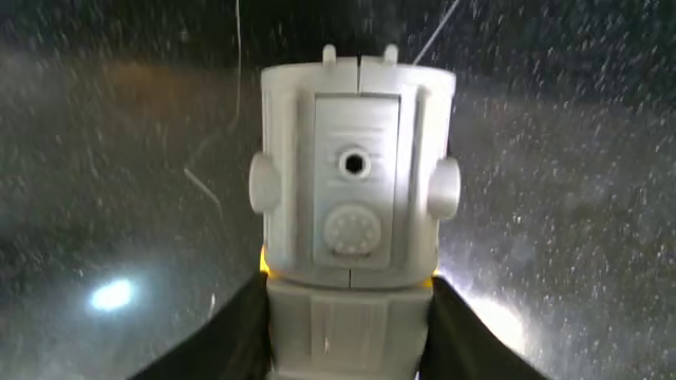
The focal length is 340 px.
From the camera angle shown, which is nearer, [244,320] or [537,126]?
[244,320]

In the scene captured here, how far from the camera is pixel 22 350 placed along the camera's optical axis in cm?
15.6

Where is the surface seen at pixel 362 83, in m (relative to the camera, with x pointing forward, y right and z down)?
(0.074, 0.007, -0.023)

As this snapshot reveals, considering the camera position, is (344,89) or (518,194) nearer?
(344,89)

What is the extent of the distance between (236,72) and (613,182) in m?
0.170

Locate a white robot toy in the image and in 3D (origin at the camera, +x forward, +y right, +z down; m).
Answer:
[354, 181], at (0.077, 0.005, -0.002)

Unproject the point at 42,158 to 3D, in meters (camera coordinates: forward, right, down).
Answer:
(0.152, -0.129, -0.014)

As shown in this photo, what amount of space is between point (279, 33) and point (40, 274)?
6.04 inches

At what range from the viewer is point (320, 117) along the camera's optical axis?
0.076 meters

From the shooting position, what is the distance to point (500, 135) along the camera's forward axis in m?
0.147

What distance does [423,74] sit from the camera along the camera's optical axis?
2.92 inches

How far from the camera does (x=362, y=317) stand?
80mm

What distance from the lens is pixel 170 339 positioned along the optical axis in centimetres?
15.3

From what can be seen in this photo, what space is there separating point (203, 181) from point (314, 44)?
76 mm

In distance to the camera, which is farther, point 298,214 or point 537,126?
point 537,126

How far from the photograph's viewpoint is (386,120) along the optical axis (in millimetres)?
75

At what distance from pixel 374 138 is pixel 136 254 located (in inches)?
5.10

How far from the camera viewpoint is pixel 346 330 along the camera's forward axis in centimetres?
8.1
